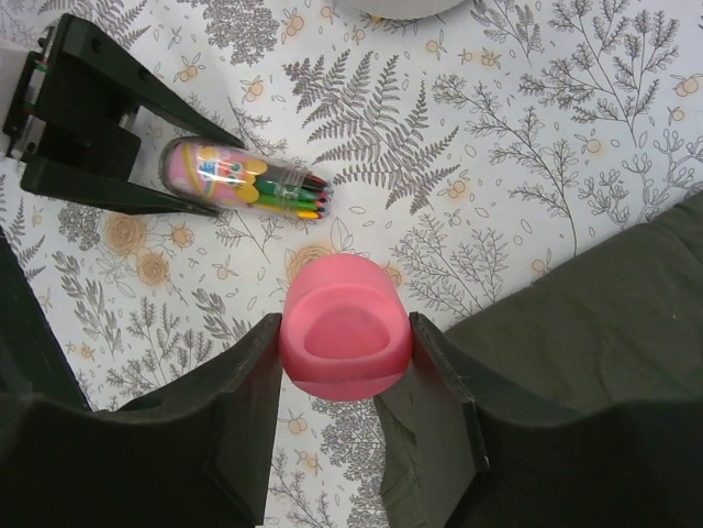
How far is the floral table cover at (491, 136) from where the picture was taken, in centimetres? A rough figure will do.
Its depth is about 31 cm.
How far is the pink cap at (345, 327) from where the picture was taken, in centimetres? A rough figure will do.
Its depth is about 13 cm.
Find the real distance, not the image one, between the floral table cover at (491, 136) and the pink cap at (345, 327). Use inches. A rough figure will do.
Looks like 9 in.
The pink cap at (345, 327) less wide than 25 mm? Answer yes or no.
No
